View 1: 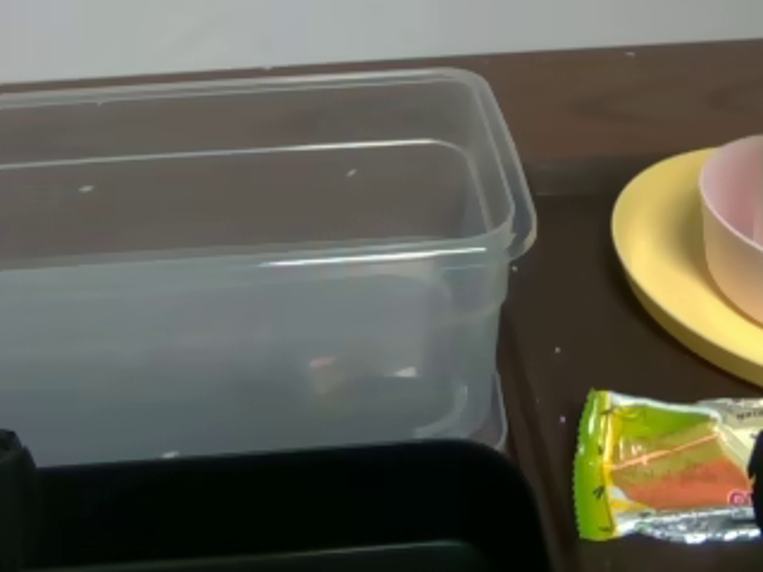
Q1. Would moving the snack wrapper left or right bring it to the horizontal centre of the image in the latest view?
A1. left

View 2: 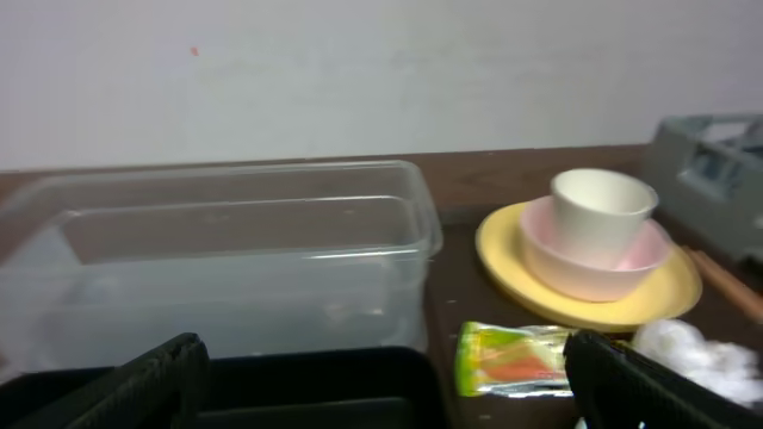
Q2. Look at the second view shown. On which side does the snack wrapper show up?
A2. right

